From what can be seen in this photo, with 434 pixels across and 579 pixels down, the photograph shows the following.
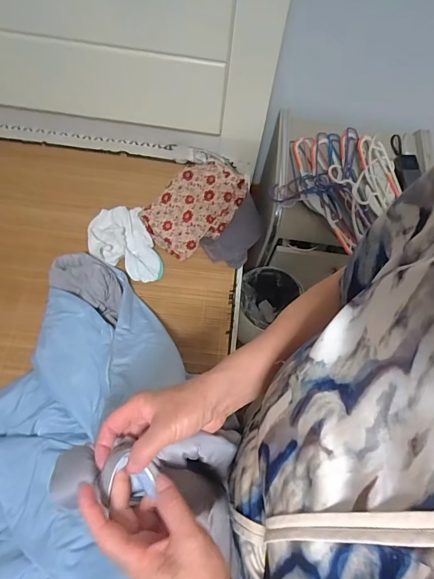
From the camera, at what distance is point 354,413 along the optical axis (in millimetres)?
243

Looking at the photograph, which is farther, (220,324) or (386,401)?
(220,324)

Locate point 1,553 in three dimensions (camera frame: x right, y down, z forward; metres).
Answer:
(-0.379, 0.465, 0.667)

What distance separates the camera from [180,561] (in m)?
0.296

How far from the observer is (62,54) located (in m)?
0.887

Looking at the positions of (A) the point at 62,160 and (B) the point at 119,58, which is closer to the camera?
(B) the point at 119,58

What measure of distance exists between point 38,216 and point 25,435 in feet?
1.831

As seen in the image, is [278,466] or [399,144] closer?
[278,466]

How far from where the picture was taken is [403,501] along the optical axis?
20.6 cm

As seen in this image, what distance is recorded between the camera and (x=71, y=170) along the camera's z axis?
41.20 inches

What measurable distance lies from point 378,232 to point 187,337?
2.060ft

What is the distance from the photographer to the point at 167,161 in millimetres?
1105

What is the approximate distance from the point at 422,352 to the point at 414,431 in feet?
0.150

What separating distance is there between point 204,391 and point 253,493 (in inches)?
3.98

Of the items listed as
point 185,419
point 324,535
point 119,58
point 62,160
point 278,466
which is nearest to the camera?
point 324,535

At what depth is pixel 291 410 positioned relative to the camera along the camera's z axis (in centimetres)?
28.5

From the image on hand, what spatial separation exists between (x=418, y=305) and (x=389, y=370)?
0.045m

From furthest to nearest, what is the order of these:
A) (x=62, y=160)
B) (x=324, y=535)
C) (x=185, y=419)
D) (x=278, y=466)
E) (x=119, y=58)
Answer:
(x=62, y=160), (x=119, y=58), (x=185, y=419), (x=278, y=466), (x=324, y=535)

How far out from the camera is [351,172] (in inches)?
40.71

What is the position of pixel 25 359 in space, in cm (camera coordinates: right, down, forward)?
(-44.2, 16.1, 85.6)

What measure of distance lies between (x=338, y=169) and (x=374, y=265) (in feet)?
2.567

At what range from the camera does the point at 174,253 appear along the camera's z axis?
3.179 feet

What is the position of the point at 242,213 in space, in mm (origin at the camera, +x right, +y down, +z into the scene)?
(73, -215, 1018)
